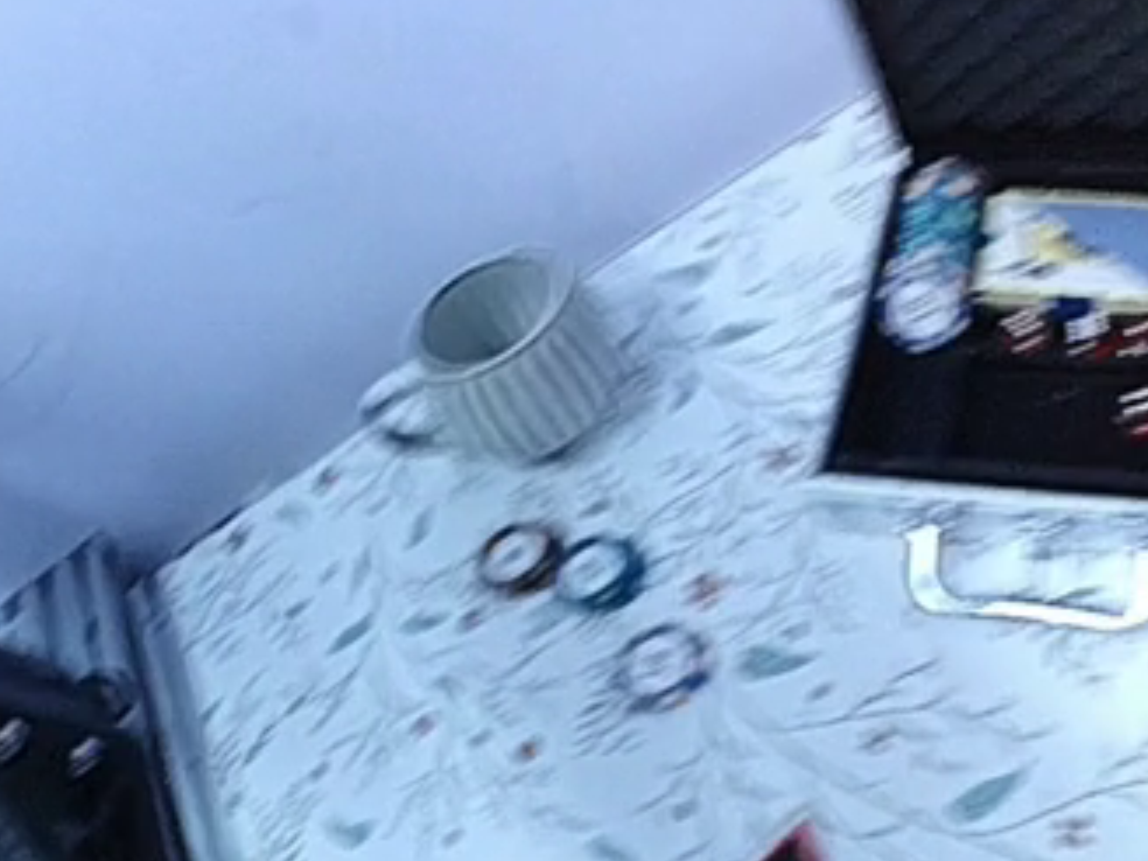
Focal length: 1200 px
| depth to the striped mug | 21.8 in |
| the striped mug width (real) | 4.4 in |
